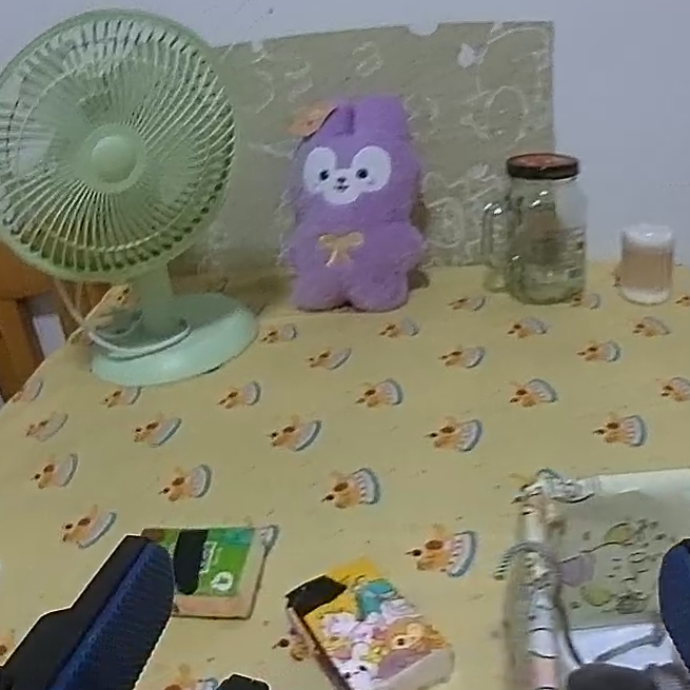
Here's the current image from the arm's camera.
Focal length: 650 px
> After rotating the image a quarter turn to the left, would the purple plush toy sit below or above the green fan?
Above
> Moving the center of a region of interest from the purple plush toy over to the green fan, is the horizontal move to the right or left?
Left
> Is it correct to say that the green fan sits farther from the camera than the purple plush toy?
No
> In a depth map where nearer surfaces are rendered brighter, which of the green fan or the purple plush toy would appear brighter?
The green fan
